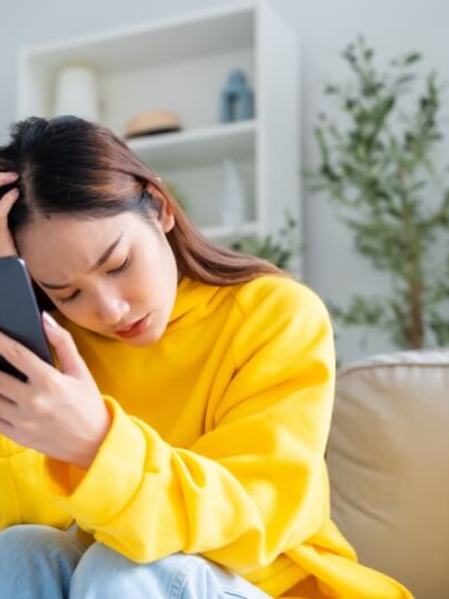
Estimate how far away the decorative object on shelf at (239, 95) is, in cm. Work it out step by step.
Edge pixels: (236, 68), (236, 121)
True size ~ 15.5 cm
Size in the image = 121 - 68 = 53 px
Focal length ~ 990 px
Distance = focal length * true size / size in the image = 990 * 15.5 / 53 = 289.5 cm
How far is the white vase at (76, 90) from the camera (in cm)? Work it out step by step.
Edge pixels: (79, 65), (80, 117)
True size ~ 16.6 cm
Size in the image = sqrt((80 - 79)**2 + (117 - 65)**2) = 52 px
Distance = focal length * true size / size in the image = 990 * 16.6 / 52 = 316.0 cm
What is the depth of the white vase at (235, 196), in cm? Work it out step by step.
Edge pixels: (233, 160), (233, 226)
True size ~ 19.1 cm
Size in the image = 226 - 160 = 66 px
Distance = focal length * true size / size in the image = 990 * 19.1 / 66 = 286.5 cm
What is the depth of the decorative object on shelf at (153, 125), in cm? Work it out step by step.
Edge pixels: (124, 129), (180, 120)
True size ~ 17.1 cm
Size in the image = sqrt((180 - 124)**2 + (129 - 120)**2) = 57 px
Distance = focal length * true size / size in the image = 990 * 17.1 / 57 = 297.0 cm
